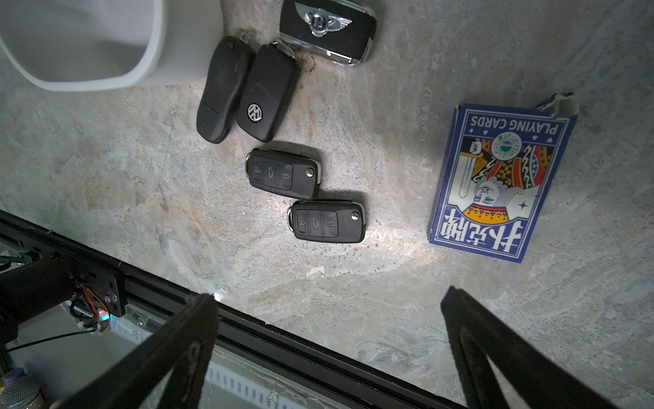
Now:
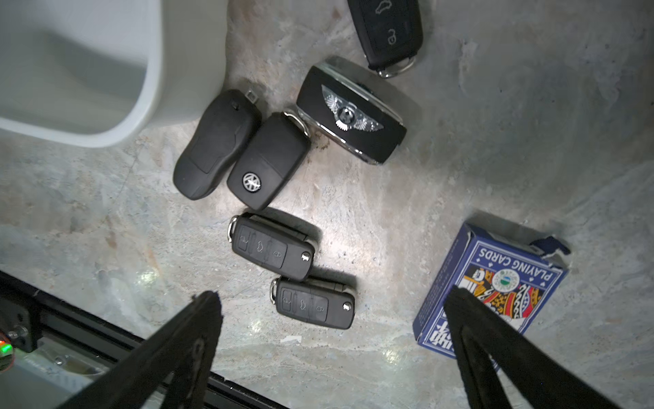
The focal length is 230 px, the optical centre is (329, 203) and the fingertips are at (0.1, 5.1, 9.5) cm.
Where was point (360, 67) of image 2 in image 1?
out of view
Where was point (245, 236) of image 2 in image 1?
[258, 166]
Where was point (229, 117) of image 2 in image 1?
[228, 57]
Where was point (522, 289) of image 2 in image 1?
[527, 151]
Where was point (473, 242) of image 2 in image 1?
[462, 113]
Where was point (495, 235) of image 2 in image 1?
[489, 104]
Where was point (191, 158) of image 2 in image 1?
[206, 103]
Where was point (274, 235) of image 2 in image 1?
[280, 158]
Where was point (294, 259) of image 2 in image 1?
[300, 178]
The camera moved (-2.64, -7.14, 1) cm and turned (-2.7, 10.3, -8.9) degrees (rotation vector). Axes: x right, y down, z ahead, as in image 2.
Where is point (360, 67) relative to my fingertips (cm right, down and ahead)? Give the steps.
In image 1: out of view, so can't triangulate
Depth by eye ≈ 14.7 cm
Right of the camera ≈ 2.0 cm
Down from the camera ≈ -8.0 cm
From the fingertips = (right, down, depth) - fingertips = (2.0, -8.0, 14.7) - (0.1, 5.1, 9.5) = (1.9, -13.1, 5.2) cm
Between the fingers? no
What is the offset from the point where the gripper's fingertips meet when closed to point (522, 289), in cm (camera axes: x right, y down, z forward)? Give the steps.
In image 1: (527, 151)
Lens distortion: small, but non-square pixels can throw off triangulation
Depth by eye ≈ 14.7 cm
Right of the camera ≈ 12.3 cm
Down from the camera ≈ 5.1 cm
From the fingertips = (right, down, depth) - fingertips = (12.3, 5.1, 14.7) - (0.1, 5.1, 9.5) = (12.2, 0.0, 5.2) cm
Between the fingers? no
